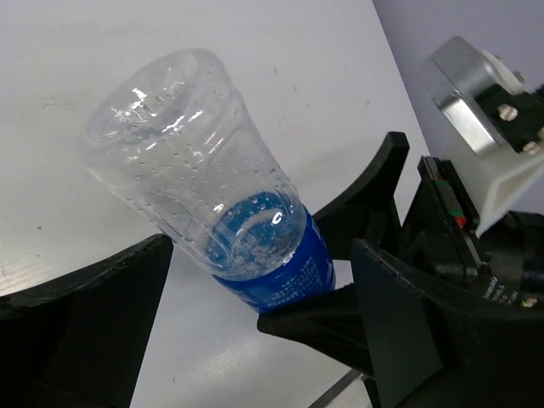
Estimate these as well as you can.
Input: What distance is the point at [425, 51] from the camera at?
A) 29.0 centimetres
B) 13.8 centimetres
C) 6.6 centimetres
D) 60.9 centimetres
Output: D)
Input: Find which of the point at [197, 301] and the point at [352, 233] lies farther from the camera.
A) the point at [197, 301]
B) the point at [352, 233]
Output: A)
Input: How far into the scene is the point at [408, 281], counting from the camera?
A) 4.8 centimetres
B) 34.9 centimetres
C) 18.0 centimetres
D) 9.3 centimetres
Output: D)
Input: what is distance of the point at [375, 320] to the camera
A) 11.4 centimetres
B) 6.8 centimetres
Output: A)
